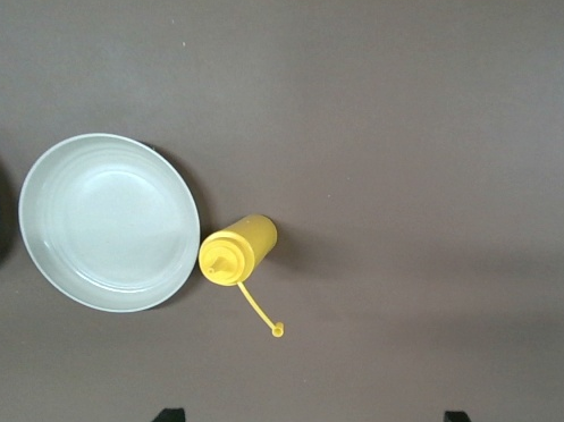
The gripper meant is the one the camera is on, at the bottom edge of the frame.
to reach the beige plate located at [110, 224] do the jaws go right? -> no
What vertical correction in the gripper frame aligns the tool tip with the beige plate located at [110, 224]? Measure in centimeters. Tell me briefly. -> Go 6.3 centimetres up.
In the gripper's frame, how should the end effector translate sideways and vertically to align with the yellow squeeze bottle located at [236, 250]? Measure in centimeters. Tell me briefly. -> It's 7.9 centimetres left and 4.6 centimetres up.
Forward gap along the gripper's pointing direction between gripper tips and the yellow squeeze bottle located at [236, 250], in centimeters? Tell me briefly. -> The yellow squeeze bottle located at [236, 250] is 20.5 centimetres ahead.
